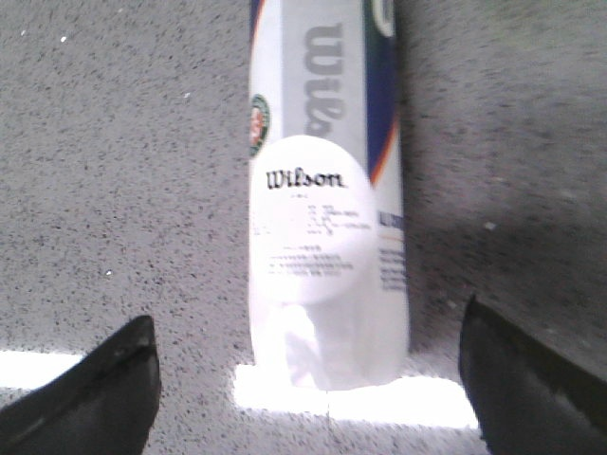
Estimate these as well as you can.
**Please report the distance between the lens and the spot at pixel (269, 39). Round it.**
Somewhere near 21 cm.

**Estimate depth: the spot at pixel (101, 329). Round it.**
31 cm or so.

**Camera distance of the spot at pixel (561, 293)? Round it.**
Close to 23 cm.

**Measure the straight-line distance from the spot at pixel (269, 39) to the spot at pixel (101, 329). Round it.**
It's about 22 cm.

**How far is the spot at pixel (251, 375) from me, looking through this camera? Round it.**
I'd say 27 cm.

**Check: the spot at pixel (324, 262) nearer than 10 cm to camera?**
no

